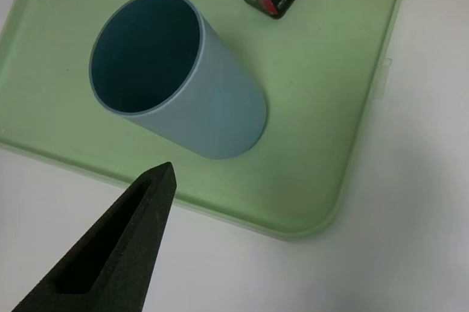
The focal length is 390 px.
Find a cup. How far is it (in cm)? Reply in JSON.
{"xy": [192, 72], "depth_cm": 19.0}
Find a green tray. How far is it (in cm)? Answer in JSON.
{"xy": [272, 190], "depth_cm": 28.1}
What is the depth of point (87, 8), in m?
0.374
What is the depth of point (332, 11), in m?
0.293
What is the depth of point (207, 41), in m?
0.195
